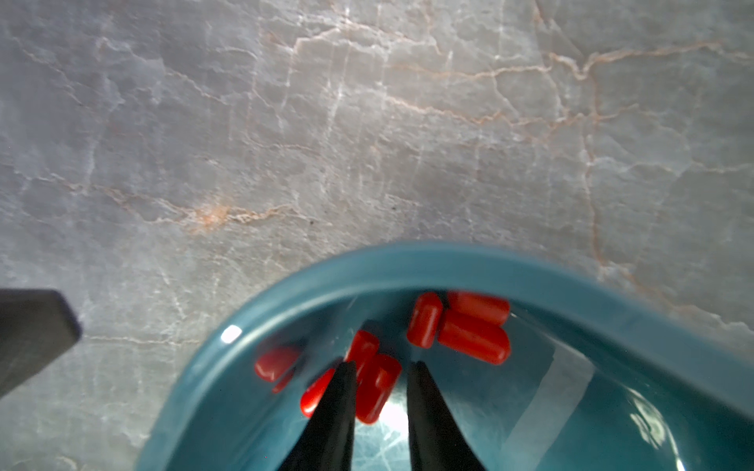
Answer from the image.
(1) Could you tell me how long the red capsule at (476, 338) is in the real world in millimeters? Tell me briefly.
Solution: Looks like 23 millimetres.
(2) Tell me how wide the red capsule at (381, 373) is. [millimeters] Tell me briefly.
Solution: 11 millimetres
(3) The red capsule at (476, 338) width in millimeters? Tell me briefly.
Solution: 12 millimetres, roughly.
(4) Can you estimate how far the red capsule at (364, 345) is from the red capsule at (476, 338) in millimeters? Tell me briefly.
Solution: The distance is about 39 millimetres.
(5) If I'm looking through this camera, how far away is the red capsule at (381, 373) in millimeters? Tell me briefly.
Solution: That's 94 millimetres.
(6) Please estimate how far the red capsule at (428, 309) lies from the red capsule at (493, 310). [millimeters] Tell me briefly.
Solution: ~21 millimetres
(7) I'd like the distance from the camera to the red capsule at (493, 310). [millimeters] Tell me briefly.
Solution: Close to 88 millimetres.
